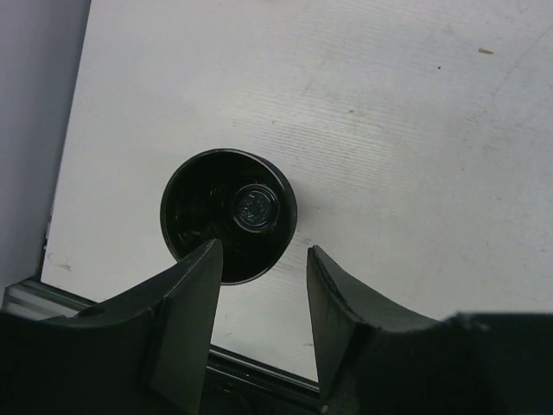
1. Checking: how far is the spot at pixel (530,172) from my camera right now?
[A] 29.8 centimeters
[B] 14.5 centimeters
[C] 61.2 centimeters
A
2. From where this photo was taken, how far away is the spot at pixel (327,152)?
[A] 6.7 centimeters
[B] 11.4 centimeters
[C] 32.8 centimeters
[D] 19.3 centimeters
C
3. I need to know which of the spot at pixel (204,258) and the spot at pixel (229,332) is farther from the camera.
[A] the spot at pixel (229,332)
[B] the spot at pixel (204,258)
A
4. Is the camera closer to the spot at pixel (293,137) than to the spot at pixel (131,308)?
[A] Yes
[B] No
B
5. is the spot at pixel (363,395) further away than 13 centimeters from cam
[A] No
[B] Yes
A
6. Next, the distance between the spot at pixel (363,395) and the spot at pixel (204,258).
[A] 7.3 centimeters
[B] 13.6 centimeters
A
